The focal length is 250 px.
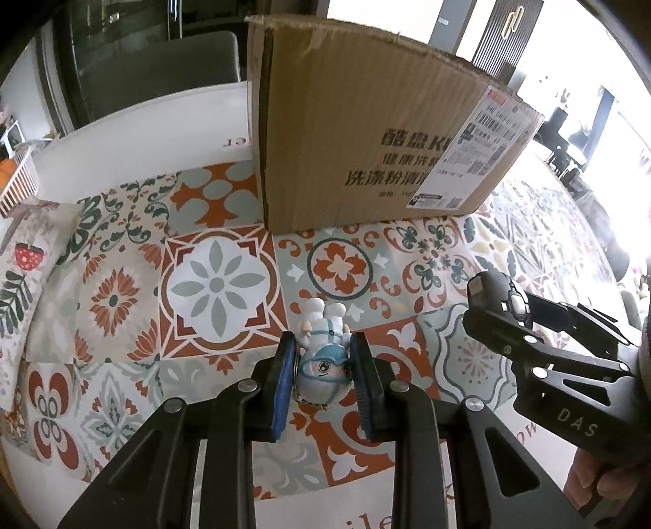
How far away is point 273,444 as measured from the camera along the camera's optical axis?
0.12m

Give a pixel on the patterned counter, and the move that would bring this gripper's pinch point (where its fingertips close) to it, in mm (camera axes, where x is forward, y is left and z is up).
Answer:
(122, 301), offset (17, 155, 15)

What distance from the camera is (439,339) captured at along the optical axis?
17.4 centimetres

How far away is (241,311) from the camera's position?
162 mm

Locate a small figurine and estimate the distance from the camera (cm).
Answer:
[324,366], 10.1 cm

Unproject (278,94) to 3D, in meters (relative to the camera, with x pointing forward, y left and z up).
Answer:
(0.094, 0.021, 0.086)

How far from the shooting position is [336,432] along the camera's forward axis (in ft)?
0.44

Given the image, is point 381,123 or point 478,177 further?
point 478,177

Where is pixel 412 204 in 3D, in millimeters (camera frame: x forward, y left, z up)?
(202, -79, 63)

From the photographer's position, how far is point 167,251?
17.4 cm

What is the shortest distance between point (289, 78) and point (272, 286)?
0.13m

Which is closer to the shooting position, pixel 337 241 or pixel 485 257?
pixel 337 241

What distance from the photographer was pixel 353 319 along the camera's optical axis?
0.562ft

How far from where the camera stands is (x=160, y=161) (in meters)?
0.23

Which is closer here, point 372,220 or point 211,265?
point 211,265

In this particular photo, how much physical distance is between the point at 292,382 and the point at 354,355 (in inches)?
1.15

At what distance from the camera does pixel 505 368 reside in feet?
0.55

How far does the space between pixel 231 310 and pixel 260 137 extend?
0.365 feet

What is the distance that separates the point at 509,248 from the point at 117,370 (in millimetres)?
404
